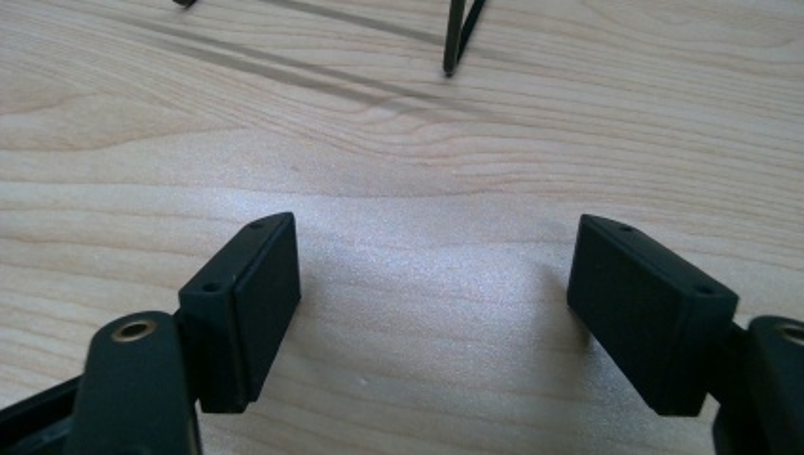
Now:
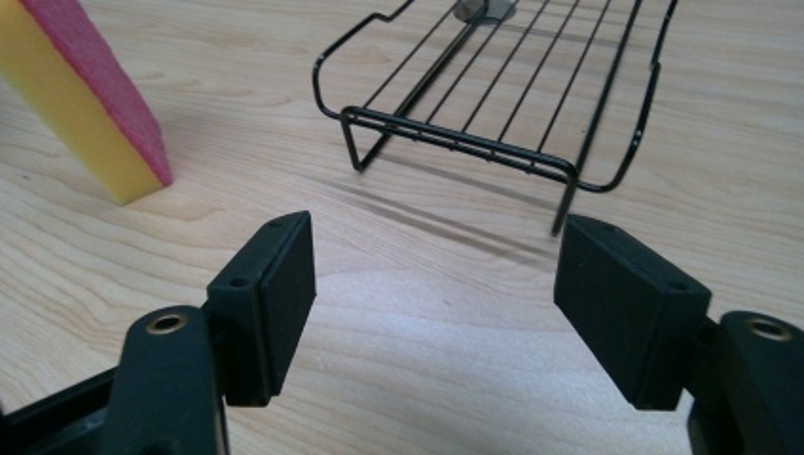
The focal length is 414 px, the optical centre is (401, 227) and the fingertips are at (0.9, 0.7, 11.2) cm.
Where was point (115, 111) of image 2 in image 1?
out of view
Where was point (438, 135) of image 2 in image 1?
out of view
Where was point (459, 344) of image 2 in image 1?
[309, 221]
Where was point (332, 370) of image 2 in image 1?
[117, 272]
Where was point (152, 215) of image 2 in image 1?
out of view
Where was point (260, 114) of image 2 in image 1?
out of view
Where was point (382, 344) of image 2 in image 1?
[195, 230]
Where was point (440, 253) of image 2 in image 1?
[291, 105]
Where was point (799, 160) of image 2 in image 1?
out of view
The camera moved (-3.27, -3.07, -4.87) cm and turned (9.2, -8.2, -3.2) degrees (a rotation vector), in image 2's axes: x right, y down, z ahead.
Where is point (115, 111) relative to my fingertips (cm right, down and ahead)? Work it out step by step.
Match in image 1: out of view, so can't triangulate
Depth ≈ 19.4 cm
Right of the camera = (x − centre x) × depth ÷ focal length = (115 − 401) × 19.4 ÷ 414 = -13.4 cm
Down from the camera = (y − centre y) × depth ÷ focal length = (111 − 227) × 19.4 ÷ 414 = -5.4 cm
From the fingertips = (right, down, depth) − fingertips = (-13.4, -5.4, 19.4) − (0.9, 0.7, 11.2) = (-14.3, -6.1, 8.2) cm
If I closed now, would that point be between the fingertips? no
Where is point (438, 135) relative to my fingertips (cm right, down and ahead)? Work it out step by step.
Match in image 1: out of view, so can't triangulate
Depth ≈ 17.4 cm
Right of the camera = (x − centre x) × depth ÷ focal length = (438 − 401) × 17.4 ÷ 414 = 1.6 cm
Down from the camera = (y − centre y) × depth ÷ focal length = (135 − 227) × 17.4 ÷ 414 = -3.9 cm
From the fingertips = (right, down, depth) − fingertips = (1.6, -3.9, 17.4) − (0.9, 0.7, 11.2) = (0.7, -4.6, 6.2) cm
If I closed now, would that point be between the fingertips? no
